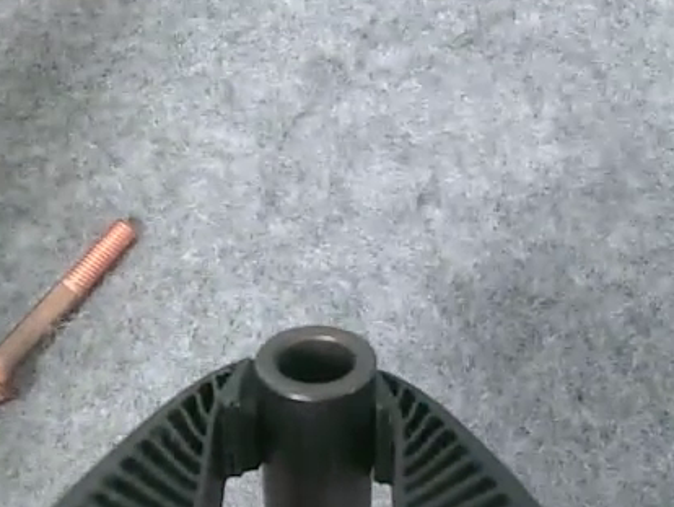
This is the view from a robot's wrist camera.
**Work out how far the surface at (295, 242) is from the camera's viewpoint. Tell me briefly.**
I'd say 0.253 m.

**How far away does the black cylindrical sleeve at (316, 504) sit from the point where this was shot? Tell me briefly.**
Close to 0.124 m.

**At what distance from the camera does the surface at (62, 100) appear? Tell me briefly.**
It's about 0.289 m away.

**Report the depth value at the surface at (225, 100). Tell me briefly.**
I'd estimate 0.279 m.

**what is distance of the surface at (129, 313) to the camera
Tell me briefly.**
Roughly 0.251 m.

